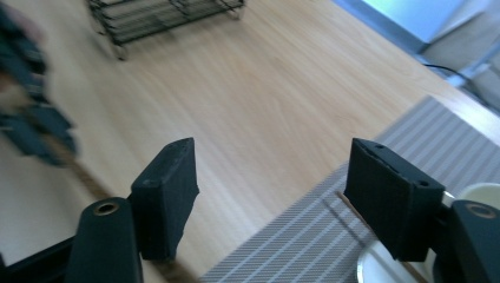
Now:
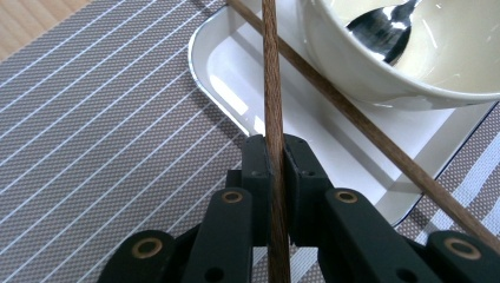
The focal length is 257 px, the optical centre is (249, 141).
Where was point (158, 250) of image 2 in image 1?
on the gripper
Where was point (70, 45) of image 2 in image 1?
[265, 250]
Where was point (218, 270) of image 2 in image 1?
on the gripper
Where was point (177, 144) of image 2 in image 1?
out of view
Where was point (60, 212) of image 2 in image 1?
out of view
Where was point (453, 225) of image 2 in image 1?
out of view
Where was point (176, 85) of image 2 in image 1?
out of view
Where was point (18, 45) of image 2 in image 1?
[232, 247]
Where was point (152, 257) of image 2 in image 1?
on the gripper
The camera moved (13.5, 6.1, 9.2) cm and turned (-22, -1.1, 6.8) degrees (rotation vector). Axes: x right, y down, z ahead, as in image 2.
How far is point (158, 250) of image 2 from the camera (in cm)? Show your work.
Match in image 1: it moves with the camera, so can't triangulate
Depth by eye ≈ 5.5 cm
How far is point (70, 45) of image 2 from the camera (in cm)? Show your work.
Match in image 1: (265, 250)
Lens distortion: small
With the camera's turn undone = (265, 250) rotated by (22, 1.1, -6.8) degrees = (275, 143)
Shift in x = 275 − 70 = 205 px
Pixels from centre = 275 − 249 = 26 px
Depth = (focal length × move right − pixels from centre × move ahead) ÷ shift = (257 × 13.5 − 26 × 9.2) ÷ 205 = (3469.5 − 239.2) ÷ 205 = 3230.3 ÷ 205 = 15.8 cm
